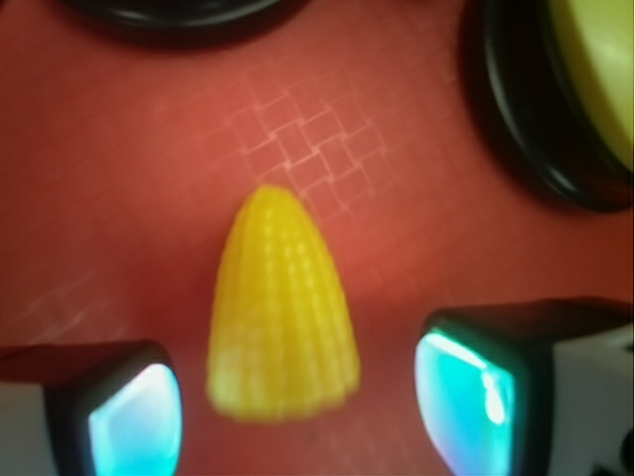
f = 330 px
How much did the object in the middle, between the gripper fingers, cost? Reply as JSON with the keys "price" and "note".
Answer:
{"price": null, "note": "The price can't be told from the photo."}
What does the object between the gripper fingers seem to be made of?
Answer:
Probably plastic
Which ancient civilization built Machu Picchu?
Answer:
The Inca
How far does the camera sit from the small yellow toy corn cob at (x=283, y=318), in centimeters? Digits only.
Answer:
5.8
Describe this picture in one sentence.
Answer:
A yellow toy corn cob lies on a red surface with a woven pattern, between two gripper fingers, with parts of black-rimmed objects at the top.
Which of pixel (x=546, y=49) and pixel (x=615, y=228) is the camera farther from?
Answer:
pixel (x=615, y=228)
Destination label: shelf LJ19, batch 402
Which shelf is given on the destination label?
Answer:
Shelf LJ19
